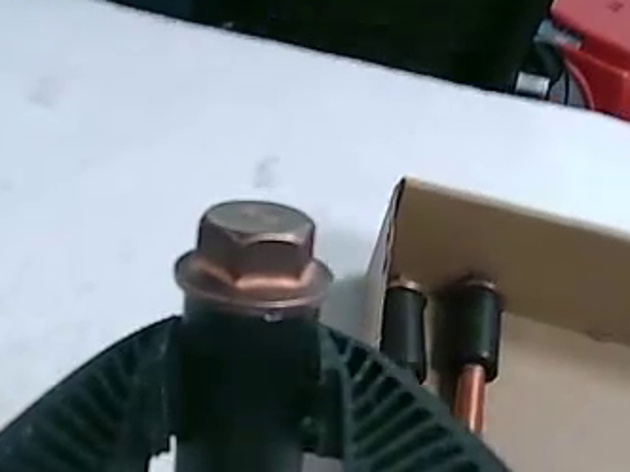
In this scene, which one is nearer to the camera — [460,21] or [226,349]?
[226,349]

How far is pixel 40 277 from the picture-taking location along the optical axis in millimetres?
338

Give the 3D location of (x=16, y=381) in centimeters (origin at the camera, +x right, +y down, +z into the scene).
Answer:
(-10.4, 5.1, 29.8)

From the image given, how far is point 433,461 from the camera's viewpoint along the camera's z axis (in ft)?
0.327

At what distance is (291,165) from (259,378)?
0.325 m

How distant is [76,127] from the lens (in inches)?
16.67

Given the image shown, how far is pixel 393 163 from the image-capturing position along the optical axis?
0.458 metres

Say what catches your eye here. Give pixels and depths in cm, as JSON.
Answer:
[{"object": "copper bolt", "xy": [253, 256], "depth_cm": 11.3}, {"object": "black sleeve", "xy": [240, 433], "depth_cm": 12.0}]

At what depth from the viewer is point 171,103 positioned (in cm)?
45.8

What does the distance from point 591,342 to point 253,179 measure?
17.2cm

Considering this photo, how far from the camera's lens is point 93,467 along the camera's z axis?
9.6cm

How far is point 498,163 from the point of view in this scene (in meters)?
0.481

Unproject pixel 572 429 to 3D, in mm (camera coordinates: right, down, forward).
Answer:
(98, 74, 335)

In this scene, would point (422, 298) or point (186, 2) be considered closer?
point (422, 298)

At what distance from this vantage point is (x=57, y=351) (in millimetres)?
312

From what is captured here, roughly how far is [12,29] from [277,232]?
1.381ft

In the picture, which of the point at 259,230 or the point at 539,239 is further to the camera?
the point at 539,239

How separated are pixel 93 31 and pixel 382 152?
18.7cm
